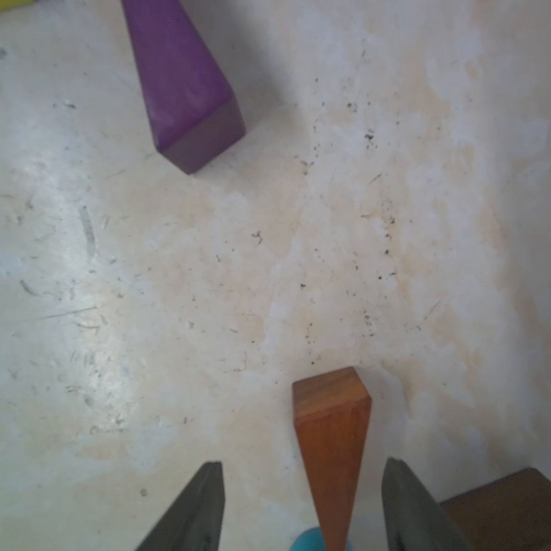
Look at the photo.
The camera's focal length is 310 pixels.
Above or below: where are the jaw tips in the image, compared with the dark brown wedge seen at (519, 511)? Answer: Above.
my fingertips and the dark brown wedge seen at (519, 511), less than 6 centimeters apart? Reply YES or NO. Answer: NO.
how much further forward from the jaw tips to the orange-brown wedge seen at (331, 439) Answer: 0.009 meters.
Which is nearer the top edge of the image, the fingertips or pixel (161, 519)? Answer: The fingertips.
